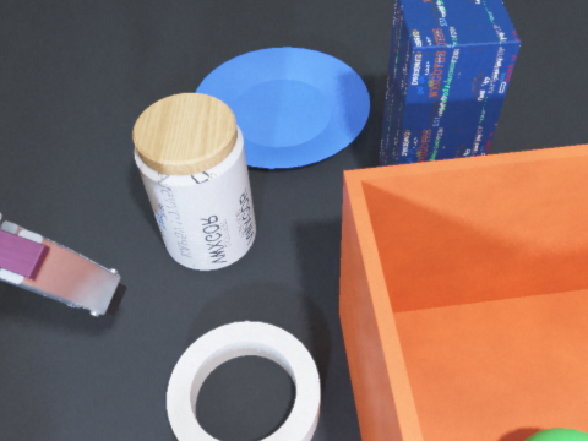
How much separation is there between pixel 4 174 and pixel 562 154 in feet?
1.667

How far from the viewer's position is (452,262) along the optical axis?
443mm

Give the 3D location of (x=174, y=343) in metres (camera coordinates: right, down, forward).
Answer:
(-0.094, 0.097, 0.488)

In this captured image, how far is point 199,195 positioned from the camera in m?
0.445

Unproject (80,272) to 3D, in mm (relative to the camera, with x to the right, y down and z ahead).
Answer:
(-104, 25, 301)

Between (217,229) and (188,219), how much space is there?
1.05 inches

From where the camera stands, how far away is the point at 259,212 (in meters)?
0.565

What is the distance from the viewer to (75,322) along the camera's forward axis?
503mm

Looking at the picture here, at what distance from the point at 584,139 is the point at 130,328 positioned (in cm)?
46.6

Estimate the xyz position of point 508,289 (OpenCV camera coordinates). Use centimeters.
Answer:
(17.0, 5.5, 48.4)

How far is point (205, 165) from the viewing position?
0.429 m

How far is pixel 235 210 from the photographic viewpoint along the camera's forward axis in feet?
1.577

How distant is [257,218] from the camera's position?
1.839 ft

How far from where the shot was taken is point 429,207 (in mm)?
388

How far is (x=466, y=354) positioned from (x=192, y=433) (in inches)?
8.26

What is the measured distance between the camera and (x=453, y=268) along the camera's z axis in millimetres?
450
